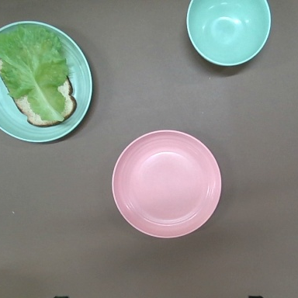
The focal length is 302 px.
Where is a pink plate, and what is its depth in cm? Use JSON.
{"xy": [167, 182], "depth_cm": 56.5}
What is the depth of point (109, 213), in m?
0.575
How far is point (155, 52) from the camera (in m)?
0.529
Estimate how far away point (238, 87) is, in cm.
54.2
